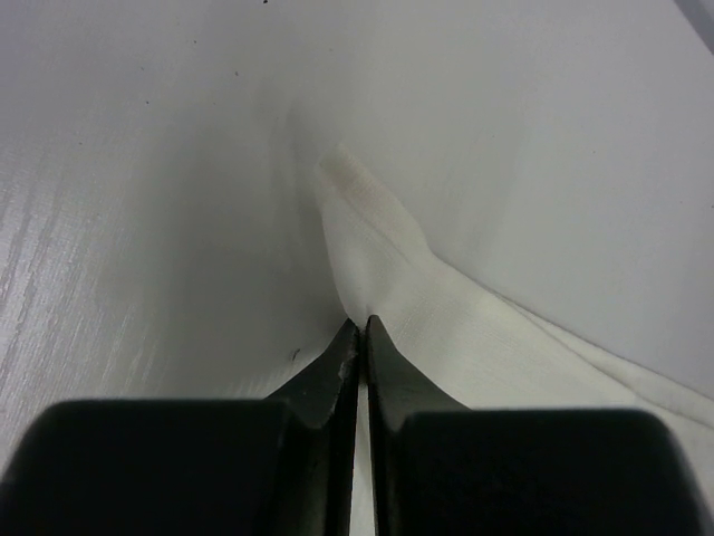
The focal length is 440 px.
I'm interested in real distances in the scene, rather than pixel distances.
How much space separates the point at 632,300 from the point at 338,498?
0.209 meters

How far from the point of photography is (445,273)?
6.60 inches

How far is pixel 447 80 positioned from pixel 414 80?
1.4 cm

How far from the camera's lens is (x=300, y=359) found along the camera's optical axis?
144 mm

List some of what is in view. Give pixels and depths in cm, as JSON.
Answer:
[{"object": "cloth", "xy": [446, 324], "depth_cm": 17.2}]

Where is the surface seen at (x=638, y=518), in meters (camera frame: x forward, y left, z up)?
(0.029, -0.019, -0.017)

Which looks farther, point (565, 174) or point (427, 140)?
point (565, 174)

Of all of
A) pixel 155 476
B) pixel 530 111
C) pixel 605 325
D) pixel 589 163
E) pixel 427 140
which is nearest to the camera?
pixel 155 476

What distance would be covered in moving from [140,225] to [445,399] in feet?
0.294

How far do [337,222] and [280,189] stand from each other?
0.022 metres

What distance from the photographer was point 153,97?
4.41 inches

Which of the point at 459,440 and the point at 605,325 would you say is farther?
the point at 605,325

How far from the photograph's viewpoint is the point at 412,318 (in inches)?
6.47

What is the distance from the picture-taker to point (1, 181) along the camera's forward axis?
0.101m

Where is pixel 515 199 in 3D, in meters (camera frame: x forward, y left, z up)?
(0.178, -0.062, 0.029)

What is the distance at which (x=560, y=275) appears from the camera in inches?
7.84

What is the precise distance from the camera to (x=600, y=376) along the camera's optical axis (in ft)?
0.747

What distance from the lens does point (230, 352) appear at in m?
0.133
